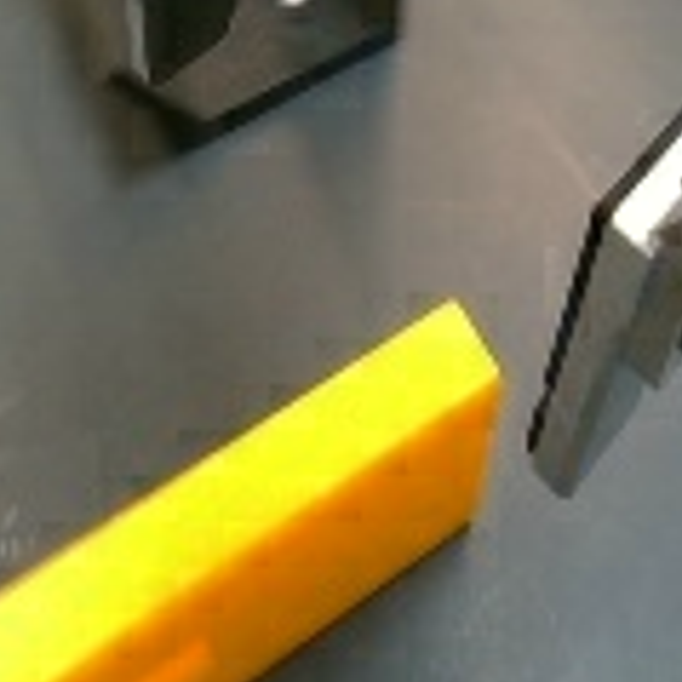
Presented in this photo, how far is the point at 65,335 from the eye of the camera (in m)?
0.268

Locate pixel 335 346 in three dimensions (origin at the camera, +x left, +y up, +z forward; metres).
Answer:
(0.002, -0.001, 0.266)

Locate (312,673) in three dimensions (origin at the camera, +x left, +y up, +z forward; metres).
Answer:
(0.007, -0.063, 0.223)

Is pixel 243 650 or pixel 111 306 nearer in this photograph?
pixel 243 650

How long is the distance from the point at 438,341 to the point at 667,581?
0.085 meters

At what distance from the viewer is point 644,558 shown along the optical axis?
0.776 ft

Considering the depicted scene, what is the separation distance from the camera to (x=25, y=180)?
0.968 feet

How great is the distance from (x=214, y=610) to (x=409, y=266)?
12.1 centimetres

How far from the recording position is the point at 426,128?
0.305 m

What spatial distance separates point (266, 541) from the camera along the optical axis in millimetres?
182

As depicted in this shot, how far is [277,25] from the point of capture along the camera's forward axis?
0.317 meters

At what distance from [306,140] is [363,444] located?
0.132 m

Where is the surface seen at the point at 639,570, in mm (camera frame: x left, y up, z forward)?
(-77, -45, 235)

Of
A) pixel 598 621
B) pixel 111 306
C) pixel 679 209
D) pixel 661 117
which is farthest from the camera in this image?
pixel 661 117

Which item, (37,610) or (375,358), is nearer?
(37,610)

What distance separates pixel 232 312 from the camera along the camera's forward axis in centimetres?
27.1

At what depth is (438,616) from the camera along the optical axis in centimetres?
23.0

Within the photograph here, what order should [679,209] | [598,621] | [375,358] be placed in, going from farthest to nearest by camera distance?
[598,621] > [375,358] > [679,209]

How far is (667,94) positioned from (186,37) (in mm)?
198

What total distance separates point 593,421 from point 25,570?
0.546 ft

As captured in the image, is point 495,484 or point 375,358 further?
point 495,484

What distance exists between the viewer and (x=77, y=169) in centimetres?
29.7

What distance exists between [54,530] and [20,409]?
33 millimetres
